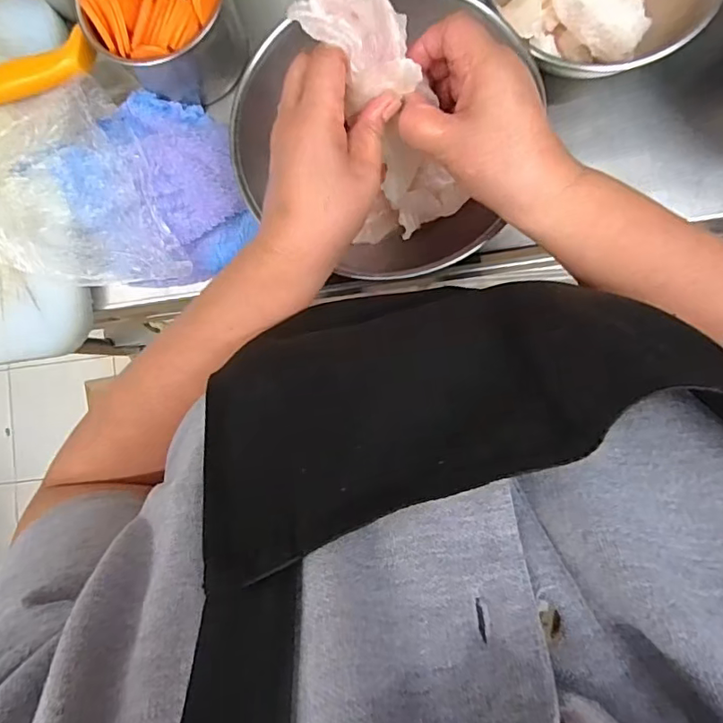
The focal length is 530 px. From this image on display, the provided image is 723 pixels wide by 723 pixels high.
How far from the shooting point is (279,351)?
10.07 inches

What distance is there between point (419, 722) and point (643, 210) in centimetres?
27.0

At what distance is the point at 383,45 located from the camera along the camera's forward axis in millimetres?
283

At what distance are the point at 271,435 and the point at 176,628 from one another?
0.233 feet

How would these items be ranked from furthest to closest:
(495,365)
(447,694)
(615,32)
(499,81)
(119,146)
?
1. (119,146)
2. (615,32)
3. (499,81)
4. (495,365)
5. (447,694)

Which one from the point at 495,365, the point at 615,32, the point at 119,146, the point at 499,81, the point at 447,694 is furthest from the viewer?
the point at 119,146

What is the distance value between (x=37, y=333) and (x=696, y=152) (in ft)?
1.89

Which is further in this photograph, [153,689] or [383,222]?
[383,222]

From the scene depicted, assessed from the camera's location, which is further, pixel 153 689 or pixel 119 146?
pixel 119 146

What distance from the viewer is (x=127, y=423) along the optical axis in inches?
11.55

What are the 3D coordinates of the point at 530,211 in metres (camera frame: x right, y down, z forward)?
(0.094, -0.084, 0.293)

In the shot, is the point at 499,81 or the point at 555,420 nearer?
the point at 555,420

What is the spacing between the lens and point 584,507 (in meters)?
0.16

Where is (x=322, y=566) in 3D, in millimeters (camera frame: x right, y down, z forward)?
(-11, 59, 154)

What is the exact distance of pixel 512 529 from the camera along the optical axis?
163 millimetres

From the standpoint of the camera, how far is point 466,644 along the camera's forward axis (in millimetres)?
146

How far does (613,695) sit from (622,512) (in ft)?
0.16

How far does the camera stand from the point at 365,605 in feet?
0.48

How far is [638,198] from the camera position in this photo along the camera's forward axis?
294mm

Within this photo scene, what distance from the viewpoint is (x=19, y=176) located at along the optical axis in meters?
0.43

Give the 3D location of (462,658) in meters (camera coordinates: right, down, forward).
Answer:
(0.026, 0.077, 0.143)

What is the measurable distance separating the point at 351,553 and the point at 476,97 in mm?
244

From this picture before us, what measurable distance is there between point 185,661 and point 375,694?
2.10 inches
